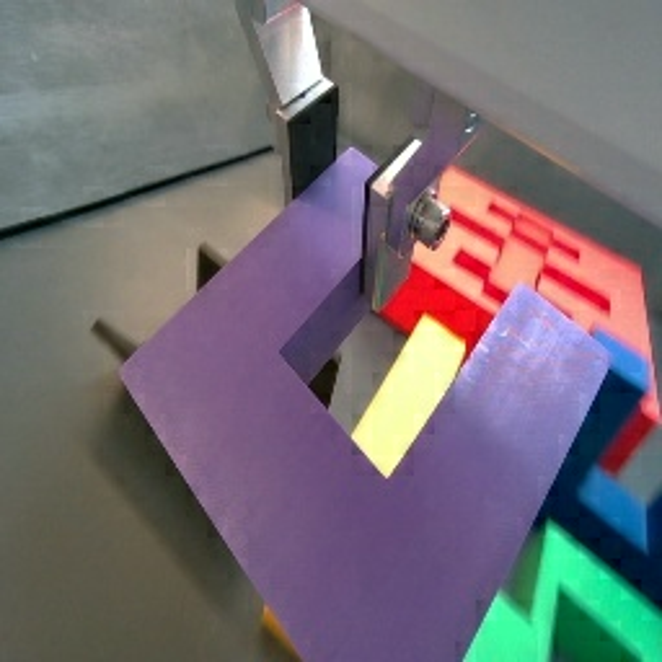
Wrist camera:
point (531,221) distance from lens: 18 in
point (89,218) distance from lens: 14 in
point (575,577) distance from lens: 8 in
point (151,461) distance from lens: 9 in
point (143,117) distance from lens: 16 in
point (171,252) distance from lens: 14 in
